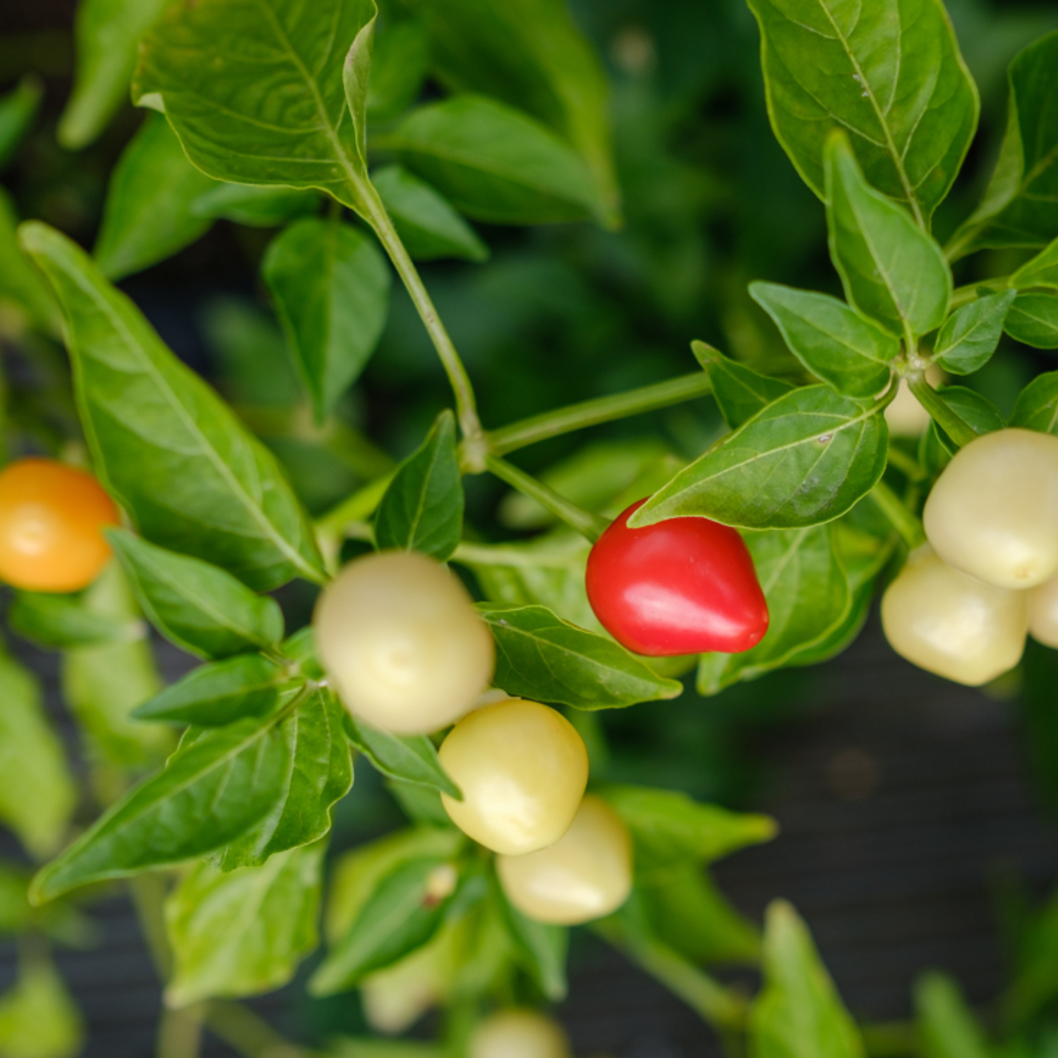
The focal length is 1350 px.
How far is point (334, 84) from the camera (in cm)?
12.2
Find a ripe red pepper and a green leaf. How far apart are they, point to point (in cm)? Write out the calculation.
Ripe red pepper: pixel (677, 588), depth ≈ 12.1 cm
Green leaf: pixel (172, 435), depth ≈ 13.4 cm
Difference across the image ≈ 5.2 cm
Depth difference = 13.4 - 12.1 = 1.3 cm
Distance = sqrt(difference across the image^2 + depth difference^2) = sqrt(5.2^2 + 1.3^2) = 5.4 cm
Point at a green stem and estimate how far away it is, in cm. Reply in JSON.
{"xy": [426, 313], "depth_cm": 12.3}
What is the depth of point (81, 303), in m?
0.128
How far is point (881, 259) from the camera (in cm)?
11.3
